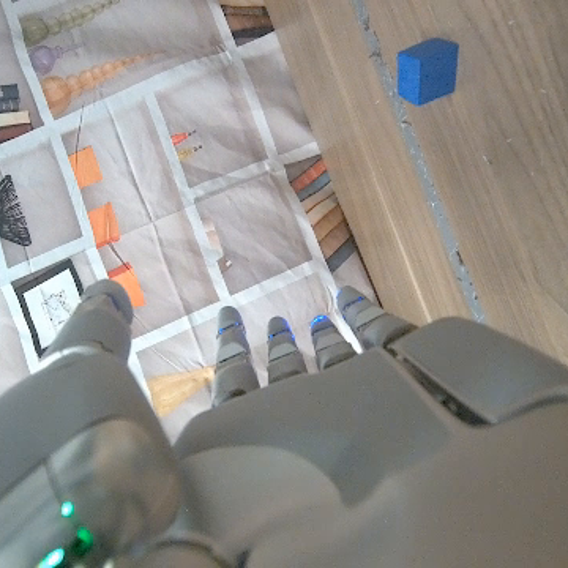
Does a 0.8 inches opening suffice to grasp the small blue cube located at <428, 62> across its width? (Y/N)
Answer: N
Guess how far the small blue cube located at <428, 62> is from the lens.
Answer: ~0.207 meters
